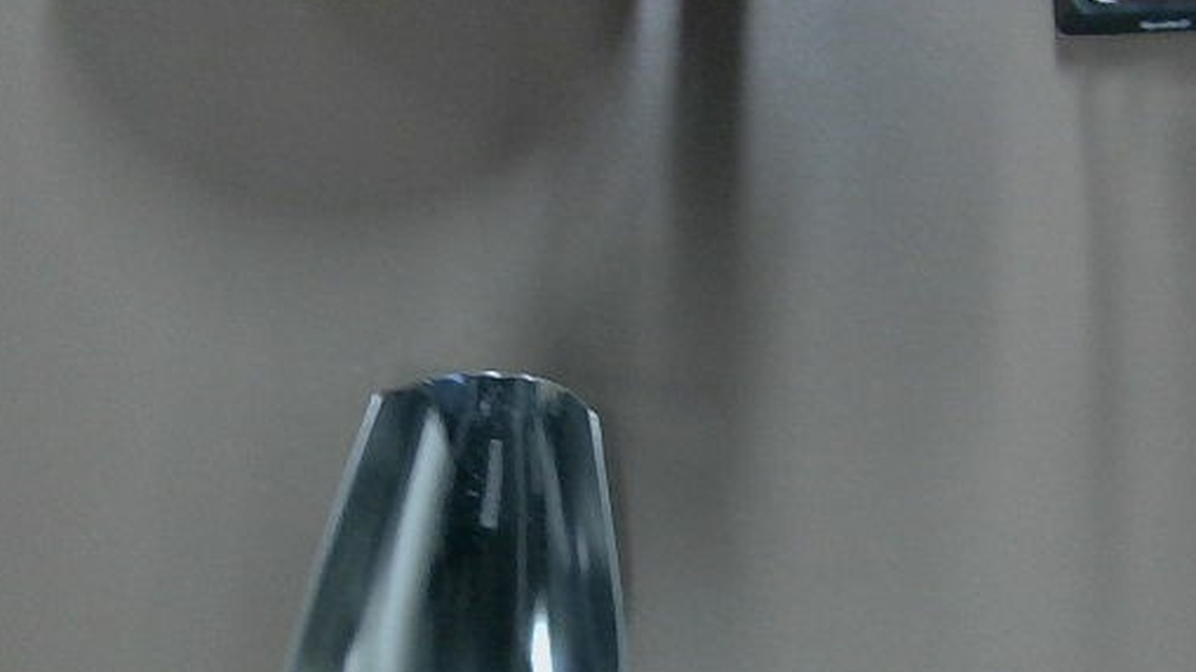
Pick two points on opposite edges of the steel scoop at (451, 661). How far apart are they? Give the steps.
Real size ≈ 9.5 cm
Edge pixels: (290, 661), (621, 661)
Size in the image = 621 - 290 = 331 px
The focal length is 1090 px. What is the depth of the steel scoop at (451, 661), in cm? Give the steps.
Depth = focal length · real size / size in the image = 1090 · 9.5 / 331 = 31.3 cm
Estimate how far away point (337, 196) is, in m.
0.366
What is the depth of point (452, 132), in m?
0.368
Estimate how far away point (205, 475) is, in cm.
35.5
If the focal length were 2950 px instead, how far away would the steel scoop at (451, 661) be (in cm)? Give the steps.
Depth = focal length · real size / size in the image = 2950 · 9.5 / 331 = 84.7 cm
